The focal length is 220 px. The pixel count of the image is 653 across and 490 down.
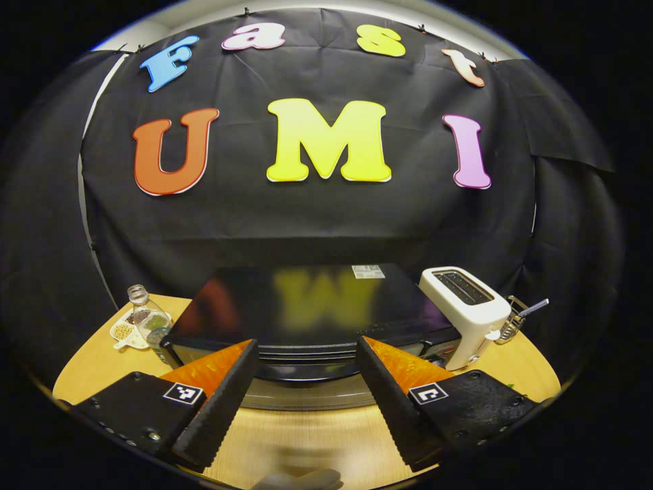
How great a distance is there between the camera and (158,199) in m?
0.488

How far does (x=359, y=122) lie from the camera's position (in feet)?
1.730

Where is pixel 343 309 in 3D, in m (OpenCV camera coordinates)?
(0.019, 0.081, 0.231)

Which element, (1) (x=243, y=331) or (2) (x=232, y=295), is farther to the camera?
(2) (x=232, y=295)

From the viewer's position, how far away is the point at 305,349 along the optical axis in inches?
6.67

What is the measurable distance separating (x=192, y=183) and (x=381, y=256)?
23.57 inches

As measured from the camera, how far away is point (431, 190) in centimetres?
59.4

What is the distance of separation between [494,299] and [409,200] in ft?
1.346

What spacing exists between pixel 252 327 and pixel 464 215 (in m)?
0.718

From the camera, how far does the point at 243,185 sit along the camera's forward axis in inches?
20.97

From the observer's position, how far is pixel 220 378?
3.11 inches

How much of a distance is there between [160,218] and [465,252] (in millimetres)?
1010

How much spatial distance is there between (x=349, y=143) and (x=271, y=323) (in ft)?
1.794

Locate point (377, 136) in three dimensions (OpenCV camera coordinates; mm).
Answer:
(153, -355, 544)

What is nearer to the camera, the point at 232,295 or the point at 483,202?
the point at 232,295

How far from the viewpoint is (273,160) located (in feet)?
1.736

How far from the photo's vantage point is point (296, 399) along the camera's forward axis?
0.201 m

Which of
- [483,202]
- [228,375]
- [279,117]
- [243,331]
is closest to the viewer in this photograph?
[228,375]

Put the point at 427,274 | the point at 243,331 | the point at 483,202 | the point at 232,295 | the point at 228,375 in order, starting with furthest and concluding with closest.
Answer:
the point at 483,202 > the point at 427,274 > the point at 232,295 > the point at 243,331 > the point at 228,375

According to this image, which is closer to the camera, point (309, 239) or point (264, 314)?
point (264, 314)

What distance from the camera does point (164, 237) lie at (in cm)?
52.3

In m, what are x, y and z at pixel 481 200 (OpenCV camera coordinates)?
(0.548, -0.180, 0.609)

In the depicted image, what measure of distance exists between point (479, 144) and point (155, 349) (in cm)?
102.7
